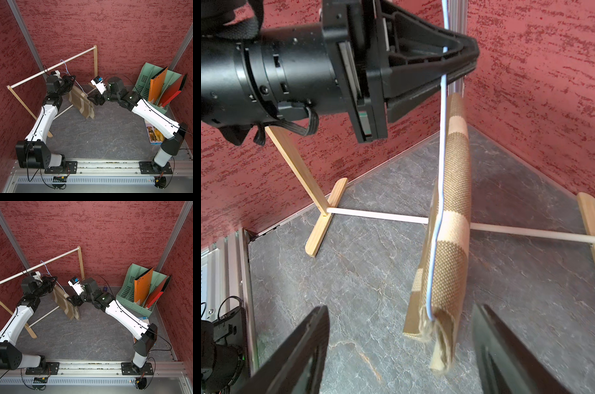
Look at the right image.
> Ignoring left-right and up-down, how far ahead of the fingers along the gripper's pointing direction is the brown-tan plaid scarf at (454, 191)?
about 12.3 centimetres
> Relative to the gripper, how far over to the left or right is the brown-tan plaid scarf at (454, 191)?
5.1 centimetres to the right
